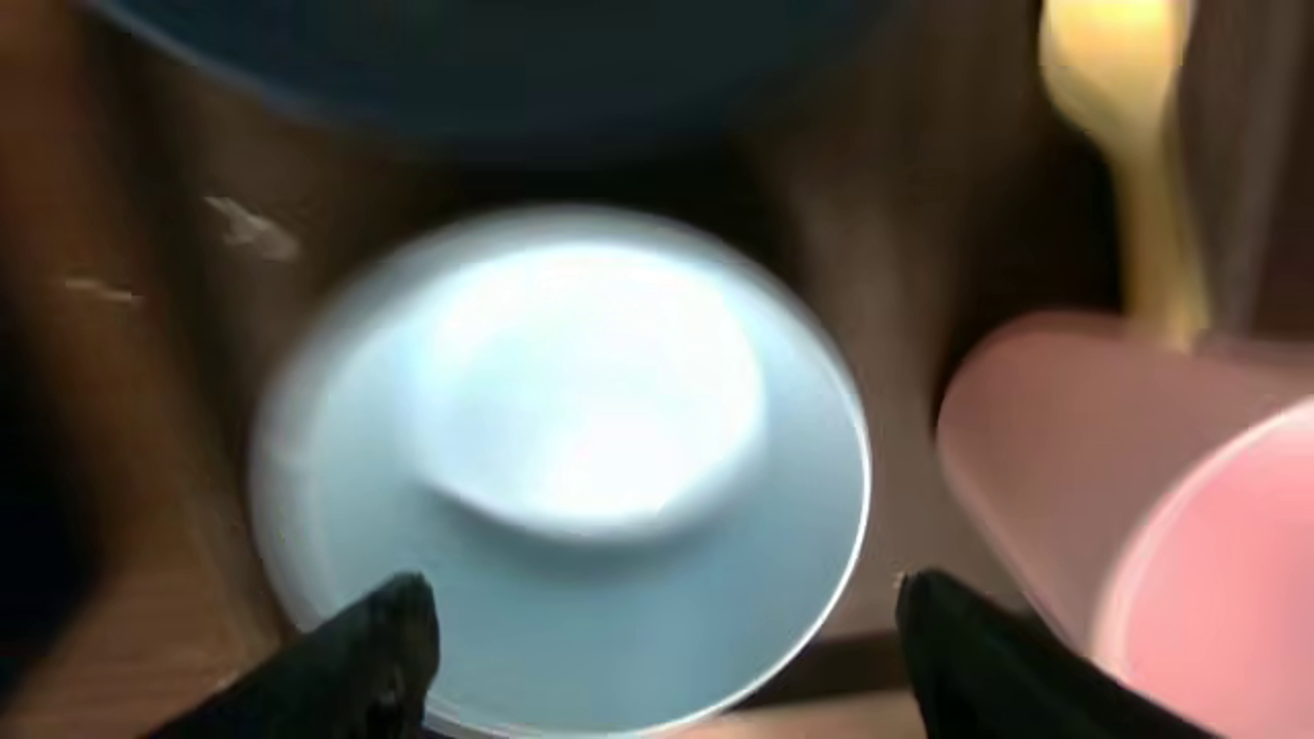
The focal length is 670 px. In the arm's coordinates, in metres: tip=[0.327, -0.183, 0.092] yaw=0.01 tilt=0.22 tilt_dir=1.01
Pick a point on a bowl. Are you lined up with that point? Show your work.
Bowl: pixel (565, 452)
Where the gripper would land: (619, 401)
Gap right in the picture ≈ -0.015 m
Gap up in the picture ≈ -0.015 m
Picture right, in the arm's axes = (cos(yaw), sin(yaw)) = (cos(0.01), sin(0.01)) = (1.000, 0.010)
Picture up, in the arm's axes = (-sin(yaw), cos(yaw)) = (-0.010, 1.000)
Move = gap right · picture right + gap up · picture up = -0.015 · (1.000, 0.010) + (-0.015) · (-0.010, 1.000) = (-0.015, -0.015) m
New position = tip + move = (0.327, -0.183) + (-0.015, -0.015) = (0.312, -0.198) m
Distance to move = √((-0.015)² + (-0.015)²) = 0.021 m
Lined up (within 0.02 m)? 0.021 ≥ 0.02, so no
